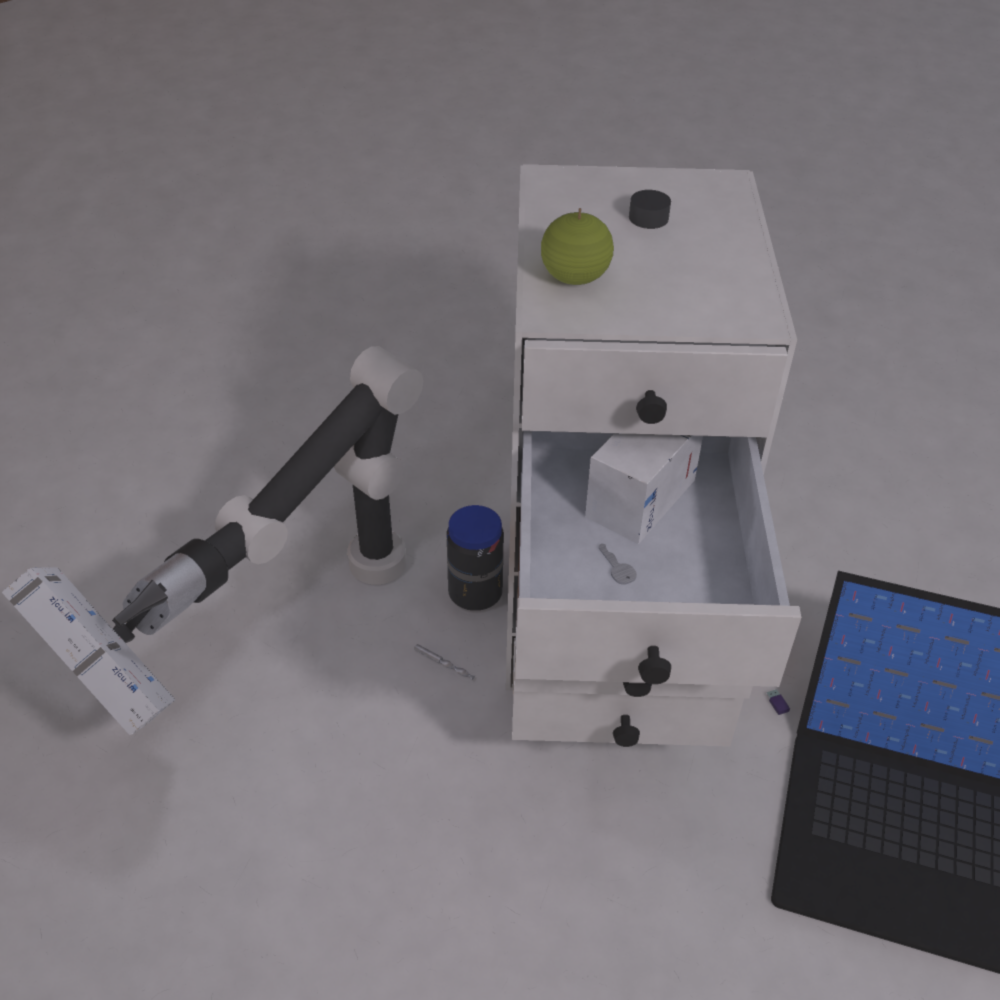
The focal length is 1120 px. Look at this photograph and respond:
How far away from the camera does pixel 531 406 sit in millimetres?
1028

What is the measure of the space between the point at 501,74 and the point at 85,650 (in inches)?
74.43

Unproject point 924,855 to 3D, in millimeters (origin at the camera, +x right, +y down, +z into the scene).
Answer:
(457, 383, 1203)

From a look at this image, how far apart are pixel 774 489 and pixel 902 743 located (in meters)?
0.451

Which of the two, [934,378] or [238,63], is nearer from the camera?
[934,378]

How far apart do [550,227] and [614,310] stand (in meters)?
0.095

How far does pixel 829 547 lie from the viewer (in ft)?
5.049

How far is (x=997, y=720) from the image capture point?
125.4 cm

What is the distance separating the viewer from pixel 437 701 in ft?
4.433

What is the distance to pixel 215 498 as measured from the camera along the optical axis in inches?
62.63

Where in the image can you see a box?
(639, 480)

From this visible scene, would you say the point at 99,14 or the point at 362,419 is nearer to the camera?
the point at 362,419

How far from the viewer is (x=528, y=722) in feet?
3.799

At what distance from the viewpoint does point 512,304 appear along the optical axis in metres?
1.935

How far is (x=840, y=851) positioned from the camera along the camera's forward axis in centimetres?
120.6

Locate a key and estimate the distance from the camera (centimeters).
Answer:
(619,568), 106.5 centimeters

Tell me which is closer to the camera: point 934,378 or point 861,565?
point 861,565

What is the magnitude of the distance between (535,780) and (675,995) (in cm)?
27.5

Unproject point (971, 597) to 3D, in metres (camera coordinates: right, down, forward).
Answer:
(0.624, 0.129, 1.478)
